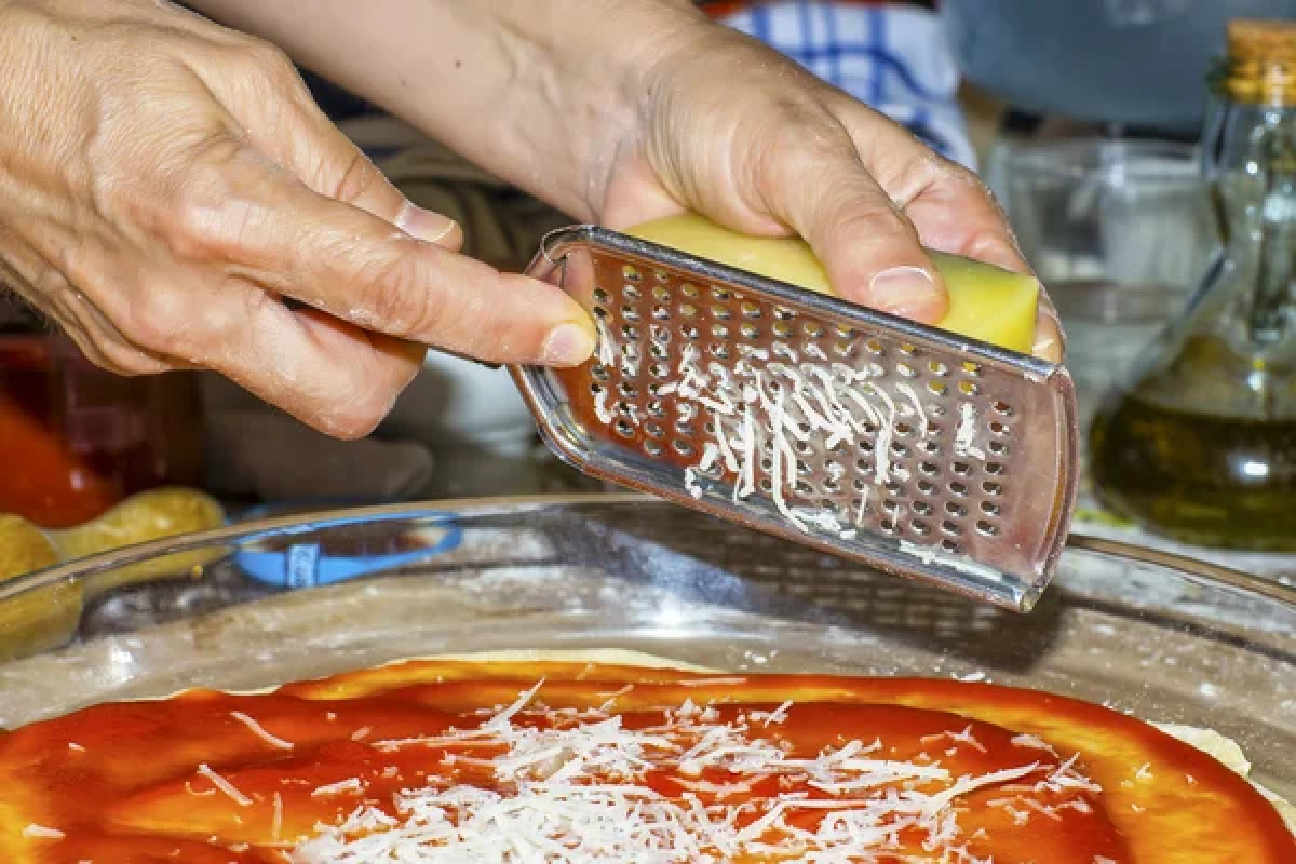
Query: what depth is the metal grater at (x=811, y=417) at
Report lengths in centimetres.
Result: 83.1 cm
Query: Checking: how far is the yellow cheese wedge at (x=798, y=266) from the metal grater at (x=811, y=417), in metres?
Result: 0.062 m
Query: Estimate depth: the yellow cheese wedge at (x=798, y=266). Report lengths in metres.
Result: 0.877 m
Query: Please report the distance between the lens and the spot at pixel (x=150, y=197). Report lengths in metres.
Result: 0.828 m
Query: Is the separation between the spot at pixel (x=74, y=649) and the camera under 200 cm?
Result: yep
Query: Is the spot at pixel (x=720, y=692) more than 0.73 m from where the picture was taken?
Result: yep
